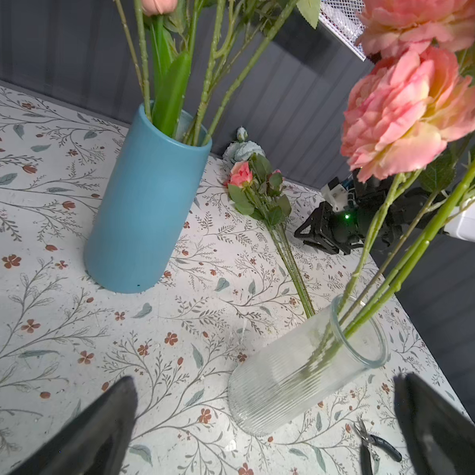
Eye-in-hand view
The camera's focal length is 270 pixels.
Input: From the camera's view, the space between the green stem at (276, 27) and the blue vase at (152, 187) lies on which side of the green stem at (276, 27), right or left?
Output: Left.
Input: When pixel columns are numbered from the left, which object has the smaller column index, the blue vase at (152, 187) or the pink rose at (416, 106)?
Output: The blue vase.
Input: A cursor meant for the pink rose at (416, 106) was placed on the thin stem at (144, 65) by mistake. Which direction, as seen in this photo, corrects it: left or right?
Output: Right.
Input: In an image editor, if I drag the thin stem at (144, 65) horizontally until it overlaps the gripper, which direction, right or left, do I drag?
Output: Right.
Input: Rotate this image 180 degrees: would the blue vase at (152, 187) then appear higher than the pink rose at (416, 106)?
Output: Yes.
